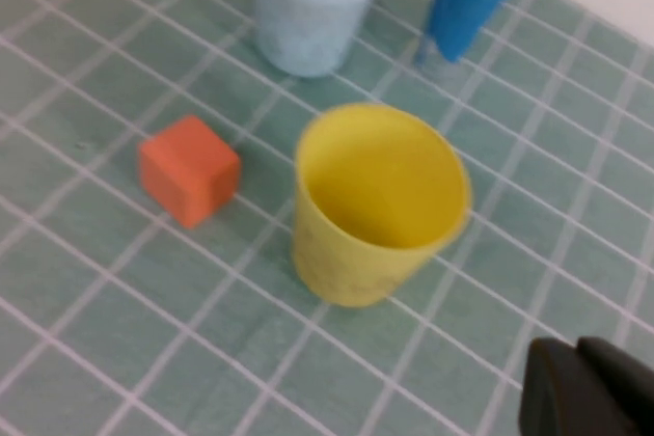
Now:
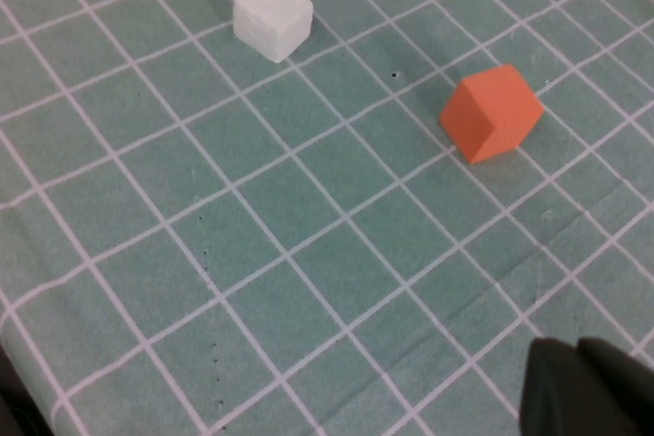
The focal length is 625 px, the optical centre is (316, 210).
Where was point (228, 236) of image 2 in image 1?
out of view
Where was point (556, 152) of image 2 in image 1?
[278, 188]
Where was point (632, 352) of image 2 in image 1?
[385, 385]
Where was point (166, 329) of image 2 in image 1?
out of view
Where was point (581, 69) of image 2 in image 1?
[289, 89]
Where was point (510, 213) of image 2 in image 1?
[240, 273]
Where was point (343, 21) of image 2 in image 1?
[8, 95]
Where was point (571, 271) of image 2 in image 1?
[311, 317]
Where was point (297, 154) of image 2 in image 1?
out of view
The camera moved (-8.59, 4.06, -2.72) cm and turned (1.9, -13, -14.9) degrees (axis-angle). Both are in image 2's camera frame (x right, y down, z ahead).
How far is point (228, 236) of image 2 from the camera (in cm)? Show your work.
In image 1: out of view, so can't triangulate
Depth ≈ 32.5 cm
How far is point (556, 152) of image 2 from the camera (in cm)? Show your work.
In image 1: (278, 188)
Lens distortion: small
Corrected for the turn = (278, 188) rotated by (-1.9, 13, 14.9) degrees = (424, 218)
Shift in x = 424 - 556 = -132 px
Pixels from centre = 424 - 316 = 108 px
Depth = (focal length · move right - pixels from centre · move ahead) / shift = (625 · (-8.59) - 108 · (-2.72)) / (-132) = (-5368.75 - (-293.76)) / (-132) = -5074.99 / (-132) = 38.4 cm
